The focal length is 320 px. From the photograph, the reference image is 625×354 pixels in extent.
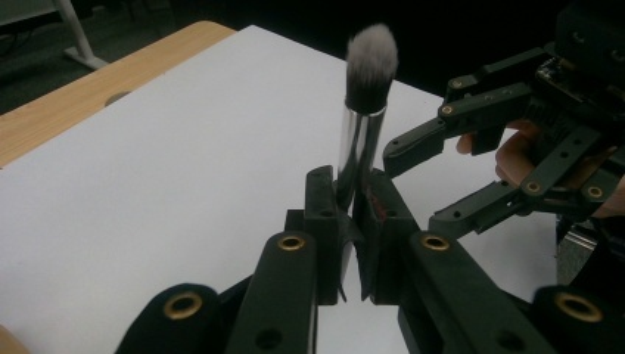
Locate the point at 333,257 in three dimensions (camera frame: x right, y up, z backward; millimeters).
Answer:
(5, -20, -80)

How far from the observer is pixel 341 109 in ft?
1.378

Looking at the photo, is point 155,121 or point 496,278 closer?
point 496,278

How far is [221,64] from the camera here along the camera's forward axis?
0.453 metres

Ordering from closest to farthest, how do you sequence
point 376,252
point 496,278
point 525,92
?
point 376,252 → point 525,92 → point 496,278

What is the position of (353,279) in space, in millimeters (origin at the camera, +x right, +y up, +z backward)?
(33, -85, -268)

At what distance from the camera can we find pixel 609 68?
148 mm

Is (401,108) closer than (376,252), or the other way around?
(376,252)

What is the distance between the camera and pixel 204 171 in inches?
12.77

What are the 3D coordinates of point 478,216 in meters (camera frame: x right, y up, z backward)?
(0.077, -0.018, -0.149)

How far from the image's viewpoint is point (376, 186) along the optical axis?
0.094 metres

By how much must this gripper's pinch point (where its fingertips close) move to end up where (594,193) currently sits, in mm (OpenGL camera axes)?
(116, 0, -27)

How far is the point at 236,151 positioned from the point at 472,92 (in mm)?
240

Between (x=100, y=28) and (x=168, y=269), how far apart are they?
2.049 metres

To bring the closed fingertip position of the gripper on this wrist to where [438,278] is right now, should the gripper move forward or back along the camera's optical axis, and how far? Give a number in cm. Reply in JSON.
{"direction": "back", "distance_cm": 5.3}

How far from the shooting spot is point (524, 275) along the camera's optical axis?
0.294m

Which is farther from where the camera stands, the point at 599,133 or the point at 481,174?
the point at 481,174

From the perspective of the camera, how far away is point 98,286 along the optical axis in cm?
23.8

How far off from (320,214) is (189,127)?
0.321 metres

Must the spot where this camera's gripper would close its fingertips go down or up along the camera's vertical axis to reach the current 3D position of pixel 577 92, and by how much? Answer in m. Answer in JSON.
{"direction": "up", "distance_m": 0.051}

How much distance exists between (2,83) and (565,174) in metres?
1.938

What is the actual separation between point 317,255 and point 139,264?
228 mm

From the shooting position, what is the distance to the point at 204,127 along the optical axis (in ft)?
1.200

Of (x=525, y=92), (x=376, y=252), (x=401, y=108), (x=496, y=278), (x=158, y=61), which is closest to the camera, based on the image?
(x=376, y=252)

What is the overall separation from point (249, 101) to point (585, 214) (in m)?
0.353

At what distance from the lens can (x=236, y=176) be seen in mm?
326

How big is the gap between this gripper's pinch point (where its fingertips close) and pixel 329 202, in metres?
0.027
